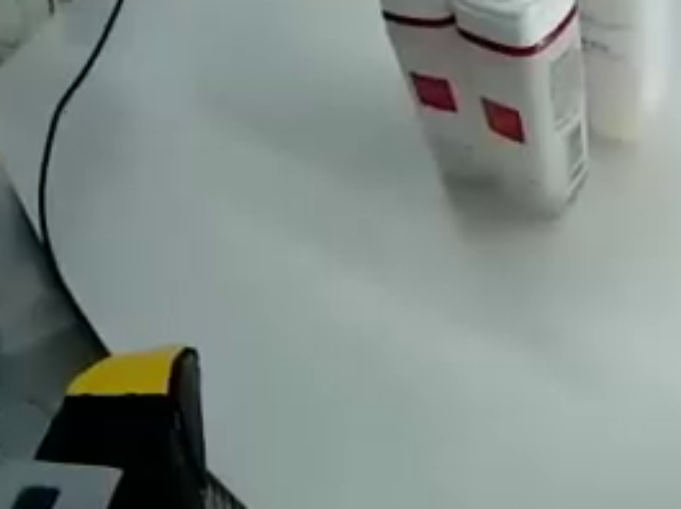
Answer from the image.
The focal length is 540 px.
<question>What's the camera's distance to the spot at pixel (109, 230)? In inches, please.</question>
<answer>Depth: 11.3 in.</answer>
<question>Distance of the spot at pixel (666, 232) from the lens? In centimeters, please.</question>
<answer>It's 16.7 cm away.</answer>
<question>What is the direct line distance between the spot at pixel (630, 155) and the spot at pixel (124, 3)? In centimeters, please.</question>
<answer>About 47.3 cm, straight-line.</answer>
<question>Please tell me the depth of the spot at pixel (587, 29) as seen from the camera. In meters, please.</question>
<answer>About 0.153 m from the camera.</answer>
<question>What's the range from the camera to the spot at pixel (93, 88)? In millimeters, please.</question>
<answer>Looks like 386 mm.</answer>
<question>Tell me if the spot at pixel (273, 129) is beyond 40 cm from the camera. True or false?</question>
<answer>false</answer>
